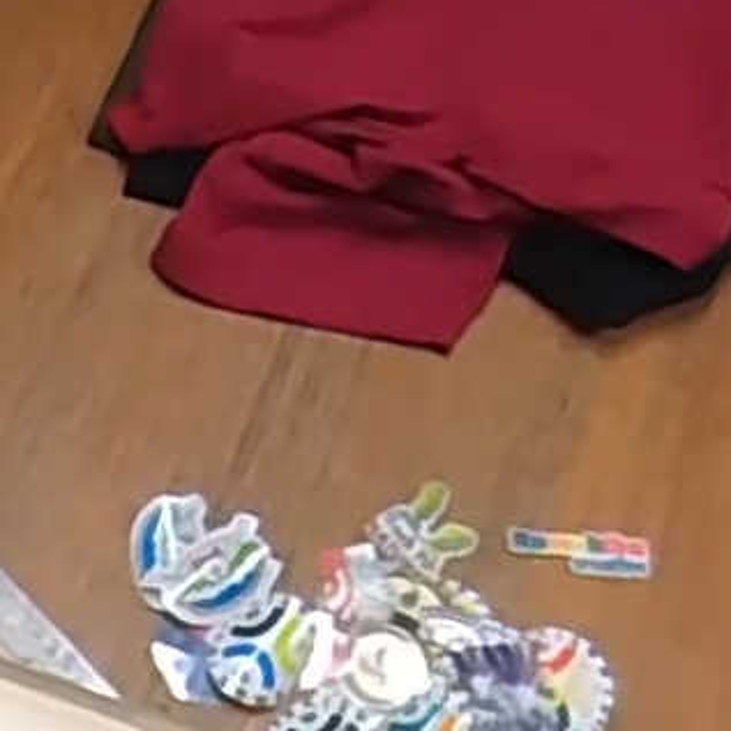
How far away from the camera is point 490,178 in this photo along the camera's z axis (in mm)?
842

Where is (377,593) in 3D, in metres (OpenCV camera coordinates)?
(0.005, 0.112, 0.787)

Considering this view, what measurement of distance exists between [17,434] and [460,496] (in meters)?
0.23

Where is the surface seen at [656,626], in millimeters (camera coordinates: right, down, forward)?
(142, 128, 810)

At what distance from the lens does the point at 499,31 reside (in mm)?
900

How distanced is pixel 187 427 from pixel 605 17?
0.36 m

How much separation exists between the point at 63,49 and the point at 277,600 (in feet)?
1.21

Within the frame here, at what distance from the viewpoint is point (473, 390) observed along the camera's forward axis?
85.2 cm

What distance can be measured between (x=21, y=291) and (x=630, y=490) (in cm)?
33.9

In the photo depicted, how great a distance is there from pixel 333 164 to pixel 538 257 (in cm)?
12.5

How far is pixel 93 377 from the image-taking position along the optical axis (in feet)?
2.72

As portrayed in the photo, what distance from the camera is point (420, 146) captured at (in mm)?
840

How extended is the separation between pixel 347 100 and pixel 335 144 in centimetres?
2.5

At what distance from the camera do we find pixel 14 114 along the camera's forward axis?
89.2 cm

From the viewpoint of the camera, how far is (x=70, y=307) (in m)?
0.84

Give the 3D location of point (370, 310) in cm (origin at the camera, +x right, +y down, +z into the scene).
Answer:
(0.2, -3.1, 86.1)

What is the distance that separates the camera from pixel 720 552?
83.1 centimetres

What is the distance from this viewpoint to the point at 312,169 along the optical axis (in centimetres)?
84.5
